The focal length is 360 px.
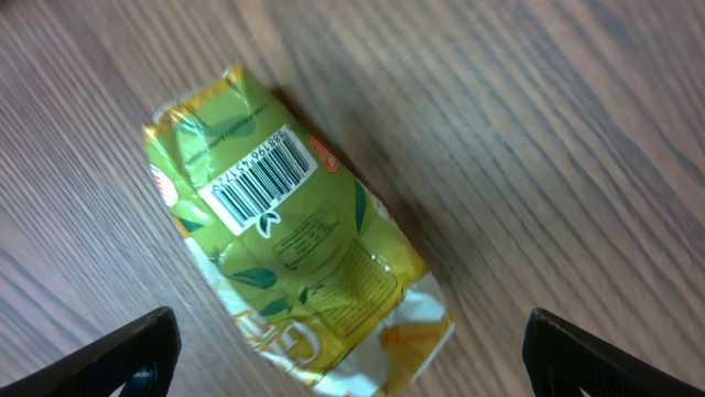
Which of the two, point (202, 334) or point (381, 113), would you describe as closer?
point (381, 113)

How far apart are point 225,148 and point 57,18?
119 mm

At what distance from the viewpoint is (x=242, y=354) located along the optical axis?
0.184 metres

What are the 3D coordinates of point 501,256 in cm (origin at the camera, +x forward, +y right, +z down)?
(16.8, 7.2, 2.8)

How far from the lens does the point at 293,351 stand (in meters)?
0.124

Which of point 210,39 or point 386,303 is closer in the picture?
point 386,303

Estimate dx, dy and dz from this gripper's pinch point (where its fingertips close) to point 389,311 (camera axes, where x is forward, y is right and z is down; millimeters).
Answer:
(34, 15, 6)

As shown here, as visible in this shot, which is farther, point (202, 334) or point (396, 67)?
point (202, 334)

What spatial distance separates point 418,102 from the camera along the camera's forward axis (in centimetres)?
15.9

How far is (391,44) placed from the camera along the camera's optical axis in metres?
0.155

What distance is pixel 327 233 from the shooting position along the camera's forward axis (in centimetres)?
12.6

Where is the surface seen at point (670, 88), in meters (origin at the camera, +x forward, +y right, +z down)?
(0.152, 0.138, -0.046)

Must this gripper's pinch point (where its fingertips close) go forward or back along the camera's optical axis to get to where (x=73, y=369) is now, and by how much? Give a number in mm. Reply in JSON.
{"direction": "back", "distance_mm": 33}

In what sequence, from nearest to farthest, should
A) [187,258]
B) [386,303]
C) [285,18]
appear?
[386,303] → [285,18] → [187,258]

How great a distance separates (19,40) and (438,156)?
0.201 meters

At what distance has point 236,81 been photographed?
123 mm

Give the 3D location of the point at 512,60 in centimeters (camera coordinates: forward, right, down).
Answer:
(15.4, 7.1, -5.9)

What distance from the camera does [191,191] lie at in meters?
0.122

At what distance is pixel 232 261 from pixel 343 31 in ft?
0.351

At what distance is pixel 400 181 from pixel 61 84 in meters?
0.165

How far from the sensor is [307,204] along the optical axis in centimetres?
12.4

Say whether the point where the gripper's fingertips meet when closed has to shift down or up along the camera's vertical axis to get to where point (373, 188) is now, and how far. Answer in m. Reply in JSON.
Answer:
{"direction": "up", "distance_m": 0.039}

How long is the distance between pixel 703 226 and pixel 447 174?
0.118 meters

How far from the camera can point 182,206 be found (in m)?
0.124

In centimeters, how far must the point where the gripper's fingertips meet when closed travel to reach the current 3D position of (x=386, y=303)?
3.6

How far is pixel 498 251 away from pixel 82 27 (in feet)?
0.717

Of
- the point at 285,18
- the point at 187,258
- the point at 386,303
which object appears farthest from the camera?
the point at 187,258
